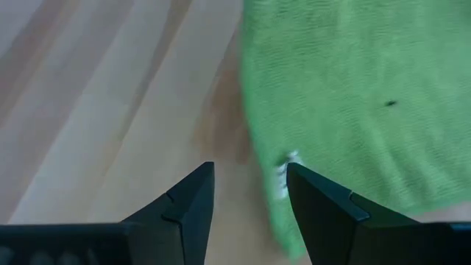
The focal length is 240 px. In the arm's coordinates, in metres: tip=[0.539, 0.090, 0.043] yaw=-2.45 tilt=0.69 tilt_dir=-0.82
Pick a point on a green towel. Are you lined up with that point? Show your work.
Green towel: pixel (357, 63)
Spot straight below the gripper: (254, 184)
Error right in the picture ≈ 0.076 m
Error up in the picture ≈ 0.084 m
Picture right, in the arm's axes = (cos(yaw), sin(yaw)) = (cos(-2.45), sin(-2.45)) = (-0.770, -0.638)
Picture up, in the arm's axes = (-sin(yaw), cos(yaw)) = (0.638, -0.770)
Move = error right × picture right + error up × picture up = 0.076 × (-0.770, -0.638) + 0.084 × (0.638, -0.770) = (-0.005, -0.113) m
Goal = tip + move = (0.539, 0.090) + (-0.005, -0.113) = (0.534, -0.023) m
Distance to move = √((-0.005)² + (-0.113)²) = 0.113 m
Lined up (within 0.02 m)? 0.113 ≥ 0.02, so no
